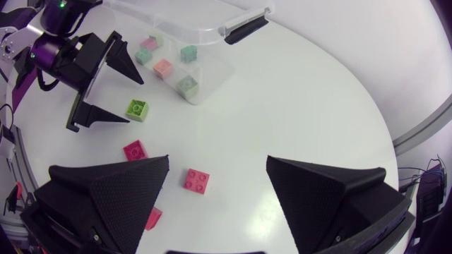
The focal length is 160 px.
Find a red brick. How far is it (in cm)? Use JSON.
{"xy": [196, 180], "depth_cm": 21.9}
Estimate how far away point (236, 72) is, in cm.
35.3
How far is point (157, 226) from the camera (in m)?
0.192
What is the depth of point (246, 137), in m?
0.282
